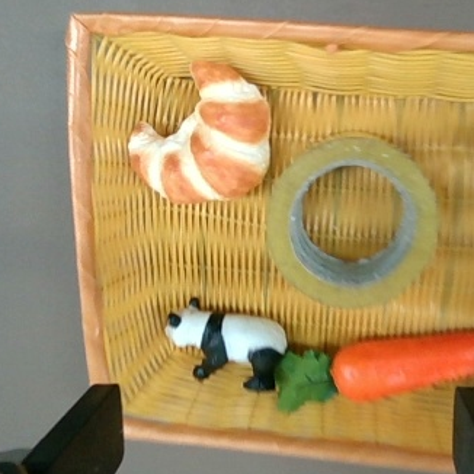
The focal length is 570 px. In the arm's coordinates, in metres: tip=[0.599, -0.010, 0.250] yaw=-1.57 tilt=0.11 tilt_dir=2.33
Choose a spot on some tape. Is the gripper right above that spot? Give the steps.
Tape: at (336, 281)
Where the gripper would land: (337, 234)
Error right in the image ~ 0.002 m
Error up in the image ~ -0.023 m
Image right, in the arm's axes = (cos(yaw), sin(yaw)) = (cos(-1.57), sin(-1.57)) = (0.001, -1.000)
Image up, in the arm's axes = (-sin(yaw), cos(yaw)) = (1.000, 0.001)
Move = error right * image right + error up * image up = 0.002 * (0.001, -1.000) + (-0.023) * (1.000, 0.001) = (-0.023, -0.002) m
New position = tip + move = (0.599, -0.010) + (-0.023, -0.002) = (0.576, -0.012) m
Length of the move = sqrt((-0.023)**2 + (-0.002)**2) = 0.023 m
Lined up (within 0.02 m)? 0.023 >= 0.02, so no
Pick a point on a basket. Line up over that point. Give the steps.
Basket: at (450, 98)
Where the gripper would land: (337, 234)
Error right in the image ~ 0.079 m
Error up in the image ~ 0.097 m
Image right, in the arm's axes = (cos(yaw), sin(yaw)) = (cos(-1.57), sin(-1.57)) = (0.001, -1.000)
Image up, in the arm's axes = (-sin(yaw), cos(yaw)) = (1.000, 0.001)
Move = error right * image right + error up * image up = 0.079 * (0.001, -1.000) + 0.097 * (1.000, 0.001) = (0.097, -0.079) m
New position = tip + move = (0.599, -0.010) + (0.097, -0.079) = (0.696, -0.089) m
Length of the move = sqrt(0.097**2 + (-0.079)**2) = 0.125 m
Lined up before the move (within 0.02 m)? 0.125 >= 0.02, so no
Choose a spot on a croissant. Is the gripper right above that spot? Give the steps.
Croissant: at (217, 157)
Where the gripper would land: (337, 234)
Error right in the image ~ -0.072 m
Error up in the image ~ 0.061 m
Image right, in the arm's axes = (cos(yaw), sin(yaw)) = (cos(-1.57), sin(-1.57)) = (0.001, -1.000)
Image up, in the arm's axes = (-sin(yaw), cos(yaw)) = (1.000, 0.001)
Move = error right * image right + error up * image up = -0.072 * (0.001, -1.000) + 0.061 * (1.000, 0.001) = (0.061, 0.072) m
New position = tip + move = (0.599, -0.010) + (0.061, 0.072) = (0.660, 0.062) m
Length of the move = sqrt(0.061**2 + 0.072**2) = 0.094 m
Lined up (within 0.02 m)? 0.094 >= 0.02, so no
